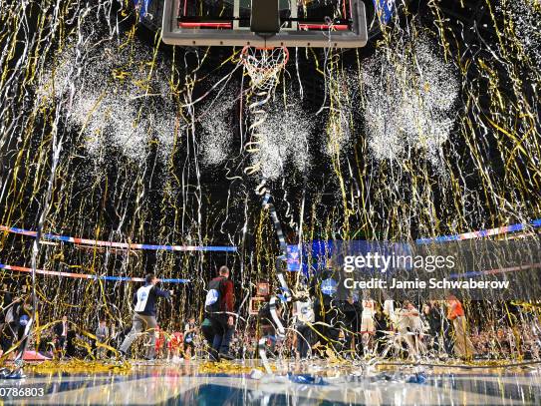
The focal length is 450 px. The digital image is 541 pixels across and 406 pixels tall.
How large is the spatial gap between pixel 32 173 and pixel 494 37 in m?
12.6

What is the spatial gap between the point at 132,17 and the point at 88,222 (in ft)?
45.0

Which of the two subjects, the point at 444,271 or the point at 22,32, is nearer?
the point at 22,32

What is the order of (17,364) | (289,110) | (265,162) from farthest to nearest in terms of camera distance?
(265,162) → (289,110) → (17,364)

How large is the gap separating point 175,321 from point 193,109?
51.7 ft

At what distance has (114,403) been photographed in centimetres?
250

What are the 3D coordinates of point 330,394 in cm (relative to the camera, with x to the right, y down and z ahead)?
(38, 123, 290)

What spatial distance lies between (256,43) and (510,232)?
1428 cm

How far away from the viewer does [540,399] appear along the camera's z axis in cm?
268

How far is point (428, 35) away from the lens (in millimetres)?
7755

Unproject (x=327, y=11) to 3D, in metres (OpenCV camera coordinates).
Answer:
(0.59, -2.00, 4.73)

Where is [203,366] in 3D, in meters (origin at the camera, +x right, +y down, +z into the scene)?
(-0.90, 2.21, 6.14)

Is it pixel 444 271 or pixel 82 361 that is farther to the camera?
pixel 444 271

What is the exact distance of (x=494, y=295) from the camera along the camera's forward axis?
10.6m

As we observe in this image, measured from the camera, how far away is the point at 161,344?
1414 centimetres

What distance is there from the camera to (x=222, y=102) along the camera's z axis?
10220mm

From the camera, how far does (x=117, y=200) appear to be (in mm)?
15821

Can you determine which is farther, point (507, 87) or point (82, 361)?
point (507, 87)

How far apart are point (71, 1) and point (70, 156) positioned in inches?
207

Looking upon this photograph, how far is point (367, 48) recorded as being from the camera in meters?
8.11

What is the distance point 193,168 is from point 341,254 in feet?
17.8

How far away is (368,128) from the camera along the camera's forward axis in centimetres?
1090

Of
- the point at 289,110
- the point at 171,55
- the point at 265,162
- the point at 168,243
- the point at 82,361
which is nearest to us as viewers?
the point at 82,361
